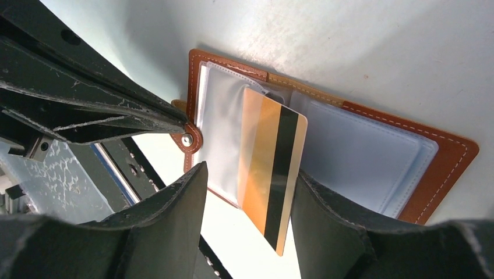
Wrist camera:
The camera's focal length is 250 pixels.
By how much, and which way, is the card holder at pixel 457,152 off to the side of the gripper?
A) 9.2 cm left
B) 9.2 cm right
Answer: B)
